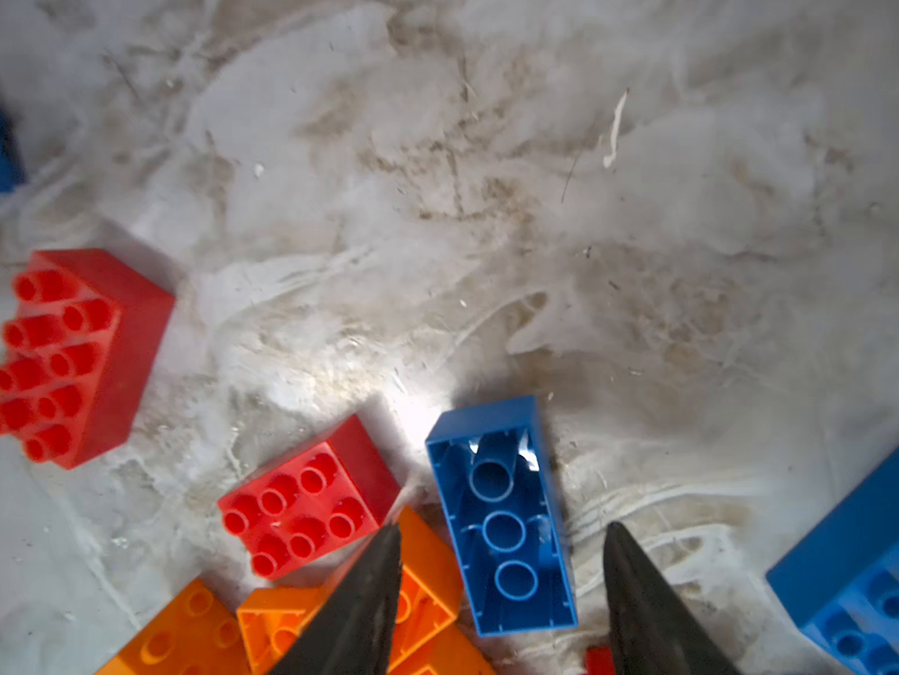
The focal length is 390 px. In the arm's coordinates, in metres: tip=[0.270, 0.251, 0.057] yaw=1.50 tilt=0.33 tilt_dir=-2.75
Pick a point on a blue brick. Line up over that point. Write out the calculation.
Blue brick: at (485, 446)
Spot straight below the gripper: (509, 493)
Offset right in the image ≈ -0.007 m
Offset up in the image ≈ 0.013 m
Image right, in the arm's axes = (cos(yaw), sin(yaw)) = (cos(1.50), sin(1.50)) = (0.071, 0.997)
Image up, in the arm's axes = (-sin(yaw), cos(yaw)) = (-0.997, 0.071)
Move = offset right × image right + offset up × image up = -0.007 × (0.071, 0.997) + 0.013 × (-0.997, 0.071) = (-0.013, -0.006) m
Target = tip + move = (0.270, 0.251) + (-0.013, -0.006) = (0.257, 0.245) m
Distance to move = √((-0.013)² + (-0.006)²) = 0.014 m
Lined up to begin with (within 0.02 m)? 0.014 < 0.02, so yes
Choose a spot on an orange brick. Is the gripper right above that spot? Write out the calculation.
Orange brick: at (188, 642)
Spot straight below the gripper: (509, 493)
Offset right in the image ≈ -0.120 m
Offset up in the image ≈ -0.067 m
Image right, in the arm's axes = (cos(yaw), sin(yaw)) = (cos(1.50), sin(1.50)) = (0.071, 0.997)
Image up, in the arm's axes = (-sin(yaw), cos(yaw)) = (-0.997, 0.071)
Move = offset right × image right + offset up × image up = -0.120 × (0.071, 0.997) + (-0.067) × (-0.997, 0.071) = (0.058, -0.124) m
Target = tip + move = (0.270, 0.251) + (0.058, -0.124) = (0.328, 0.127) m
Distance to move = √(0.058² + (-0.124)²) = 0.137 m
Lined up (within 0.02 m)? 0.137 ≥ 0.02, so no
